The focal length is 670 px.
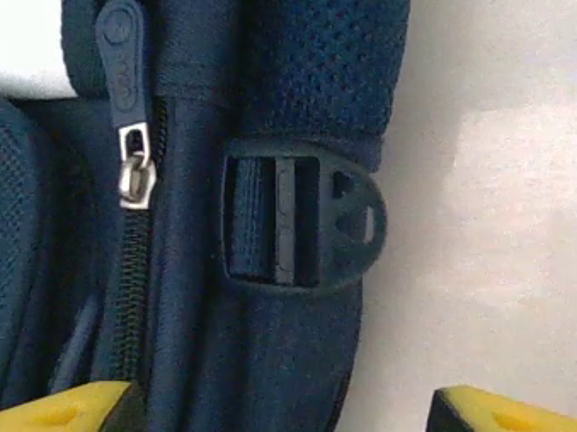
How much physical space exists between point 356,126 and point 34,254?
0.244 ft

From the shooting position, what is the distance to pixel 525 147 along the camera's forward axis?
6.67 inches

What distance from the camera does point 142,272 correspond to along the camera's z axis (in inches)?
5.54

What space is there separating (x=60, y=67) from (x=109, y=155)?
2.5cm

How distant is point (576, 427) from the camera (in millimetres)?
79

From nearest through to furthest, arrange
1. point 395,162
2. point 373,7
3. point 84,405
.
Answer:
point 84,405, point 373,7, point 395,162

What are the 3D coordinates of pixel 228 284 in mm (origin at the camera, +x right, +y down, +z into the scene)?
(-13, 15, 144)

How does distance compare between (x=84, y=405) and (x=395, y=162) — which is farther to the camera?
(x=395, y=162)

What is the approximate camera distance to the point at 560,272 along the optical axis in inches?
6.52

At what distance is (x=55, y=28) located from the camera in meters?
0.156

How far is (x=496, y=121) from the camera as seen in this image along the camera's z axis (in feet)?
0.566

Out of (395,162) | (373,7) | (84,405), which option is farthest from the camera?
(395,162)

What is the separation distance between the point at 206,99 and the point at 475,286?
8.4 cm

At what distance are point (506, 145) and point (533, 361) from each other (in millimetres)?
54

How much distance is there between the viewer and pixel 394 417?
0.588 feet

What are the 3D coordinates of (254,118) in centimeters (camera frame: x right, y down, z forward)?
(-0.7, -2.1, 14.4)

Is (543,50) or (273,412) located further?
(543,50)

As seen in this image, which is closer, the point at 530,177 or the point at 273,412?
the point at 273,412

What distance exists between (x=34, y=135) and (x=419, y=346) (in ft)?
0.359

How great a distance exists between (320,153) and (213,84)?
0.031 metres

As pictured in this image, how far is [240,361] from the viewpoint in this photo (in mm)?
145

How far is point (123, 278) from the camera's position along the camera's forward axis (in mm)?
141

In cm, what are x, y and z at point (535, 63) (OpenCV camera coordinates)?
(6.3, -3.9, 16.9)
